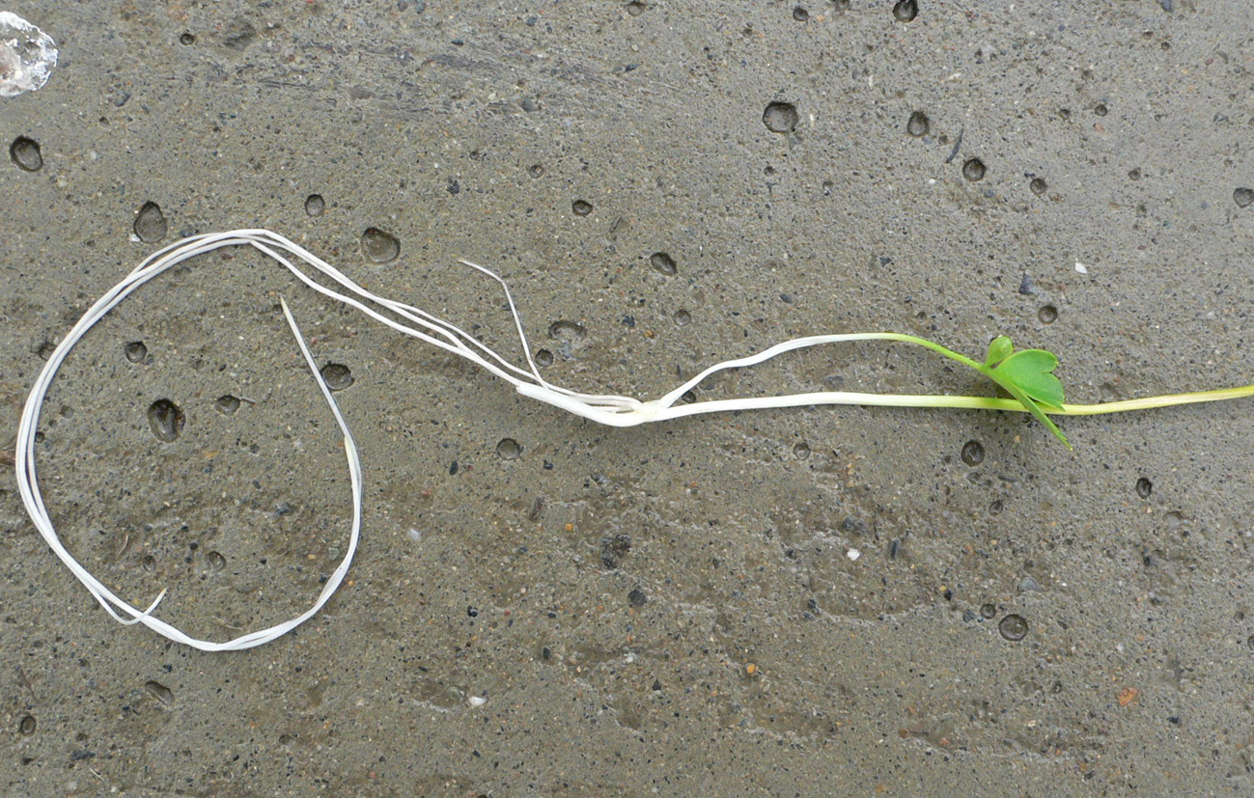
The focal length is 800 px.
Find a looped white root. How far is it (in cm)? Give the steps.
Pixel: (431, 335)
Endpoints: (16, 440), (1010, 402)
Size in pixels = sqrt((1010 - 16)**2 + (440 - 402)**2) = 995 px
Real size ~ 17.0 cm
Distance = focal length * real size / size in pixels = 800 * 17.0 / 995 = 13.7 cm
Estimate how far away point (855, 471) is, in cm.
14.1
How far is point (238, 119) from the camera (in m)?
0.14
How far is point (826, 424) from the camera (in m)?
0.14
